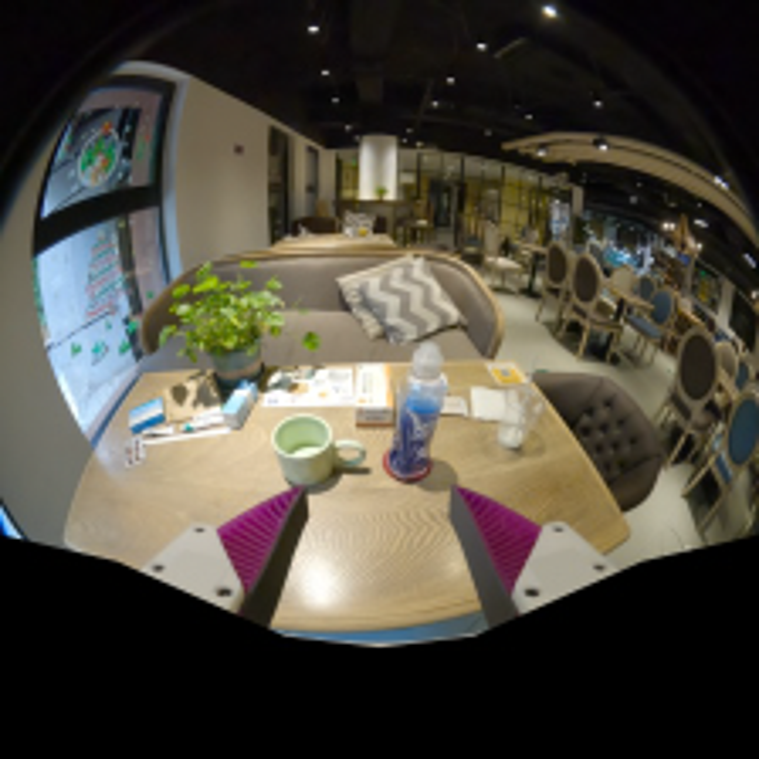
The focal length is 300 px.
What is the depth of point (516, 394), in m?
0.544
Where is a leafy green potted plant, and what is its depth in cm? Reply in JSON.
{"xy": [228, 323], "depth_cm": 56.5}
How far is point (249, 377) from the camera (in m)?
0.672
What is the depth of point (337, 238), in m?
2.783
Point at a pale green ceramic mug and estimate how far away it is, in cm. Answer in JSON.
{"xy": [299, 465], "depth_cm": 43.6}
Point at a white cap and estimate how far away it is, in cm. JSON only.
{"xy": [428, 360], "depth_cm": 37.2}
